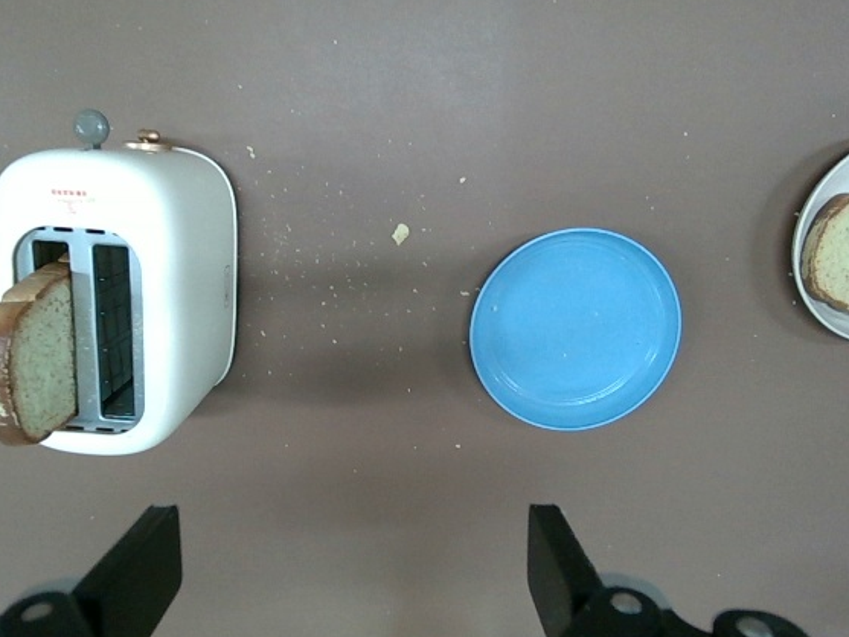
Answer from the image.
To fit around the blue plate at [576, 314], the fingers should spread 19.9 cm.
Between the slice at [25, 342] and the blue plate at [576, 314], the one more in the foreground is the slice.
The distance between the camera and the white toaster at [142, 212] comes out to 39.3 cm.
